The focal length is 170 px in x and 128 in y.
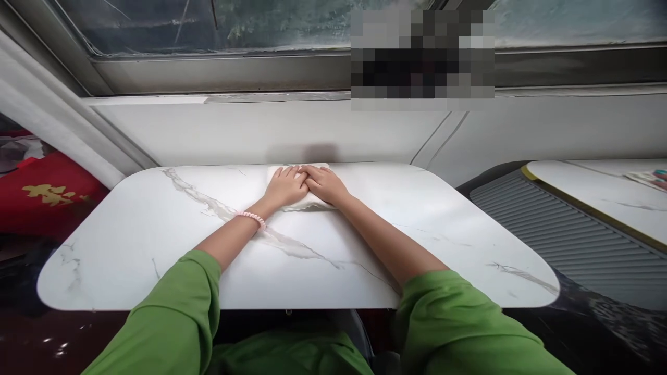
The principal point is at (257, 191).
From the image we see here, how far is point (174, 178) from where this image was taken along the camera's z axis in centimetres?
44.2

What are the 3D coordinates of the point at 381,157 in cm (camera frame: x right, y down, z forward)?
(35.9, -13.3, 48.4)

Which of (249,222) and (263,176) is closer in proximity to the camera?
(249,222)

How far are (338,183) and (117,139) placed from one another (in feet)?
1.775

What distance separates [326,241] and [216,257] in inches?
7.71

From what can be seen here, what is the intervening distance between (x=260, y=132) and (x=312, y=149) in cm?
15.7

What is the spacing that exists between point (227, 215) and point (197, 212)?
0.213 ft

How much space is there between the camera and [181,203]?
375 mm

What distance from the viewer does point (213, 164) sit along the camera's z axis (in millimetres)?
479

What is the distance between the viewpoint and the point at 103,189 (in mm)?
405

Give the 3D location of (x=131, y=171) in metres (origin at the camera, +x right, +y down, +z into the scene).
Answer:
(-0.357, -0.076, 0.472)

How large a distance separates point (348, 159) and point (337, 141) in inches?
3.15

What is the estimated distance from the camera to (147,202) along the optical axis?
1.250 ft

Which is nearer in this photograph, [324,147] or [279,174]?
[279,174]

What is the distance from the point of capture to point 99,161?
38.6 cm

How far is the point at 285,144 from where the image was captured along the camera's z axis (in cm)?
44.7

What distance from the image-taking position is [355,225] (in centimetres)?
28.5

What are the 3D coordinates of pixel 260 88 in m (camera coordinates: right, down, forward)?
(0.008, -0.336, 0.409)

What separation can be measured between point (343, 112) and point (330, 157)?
0.151 metres

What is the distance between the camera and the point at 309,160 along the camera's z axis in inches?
18.85

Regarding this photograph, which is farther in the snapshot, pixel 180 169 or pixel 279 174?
pixel 180 169
